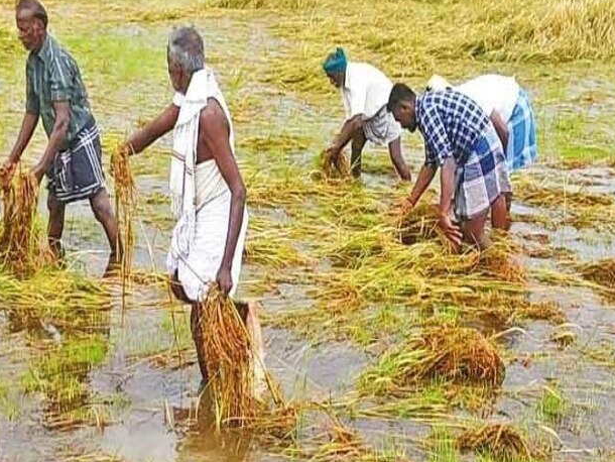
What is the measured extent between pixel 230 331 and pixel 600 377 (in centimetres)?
171

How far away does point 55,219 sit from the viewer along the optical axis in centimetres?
656

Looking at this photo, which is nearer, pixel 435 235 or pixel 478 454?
pixel 478 454

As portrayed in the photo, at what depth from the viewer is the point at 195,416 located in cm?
486

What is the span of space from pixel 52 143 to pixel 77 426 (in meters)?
1.76

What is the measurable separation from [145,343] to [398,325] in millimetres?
1214

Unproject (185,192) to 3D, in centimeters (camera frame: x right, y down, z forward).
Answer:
(-47, -15, 474)

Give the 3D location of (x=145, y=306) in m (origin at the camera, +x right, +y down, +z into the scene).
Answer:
(-0.81, 0.38, 6.14)

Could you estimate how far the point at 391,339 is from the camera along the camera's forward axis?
5726mm

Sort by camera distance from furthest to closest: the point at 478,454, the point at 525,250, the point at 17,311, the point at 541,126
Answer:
1. the point at 541,126
2. the point at 525,250
3. the point at 17,311
4. the point at 478,454

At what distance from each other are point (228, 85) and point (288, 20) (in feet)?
17.8

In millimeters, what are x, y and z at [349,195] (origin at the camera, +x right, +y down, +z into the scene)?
(282, -242, 8237)

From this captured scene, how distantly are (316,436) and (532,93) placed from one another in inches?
329

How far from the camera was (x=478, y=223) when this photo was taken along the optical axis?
6603 millimetres

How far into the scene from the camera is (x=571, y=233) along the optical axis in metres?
7.52

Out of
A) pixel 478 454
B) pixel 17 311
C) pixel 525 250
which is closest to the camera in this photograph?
pixel 478 454

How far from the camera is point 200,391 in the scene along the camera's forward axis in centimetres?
506

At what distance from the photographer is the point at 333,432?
15.1ft

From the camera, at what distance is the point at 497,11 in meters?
16.4

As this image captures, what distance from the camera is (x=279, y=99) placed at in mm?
11970

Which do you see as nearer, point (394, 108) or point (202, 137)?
point (202, 137)

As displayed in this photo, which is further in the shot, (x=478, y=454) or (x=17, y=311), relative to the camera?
(x=17, y=311)

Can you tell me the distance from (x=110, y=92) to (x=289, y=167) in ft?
12.4
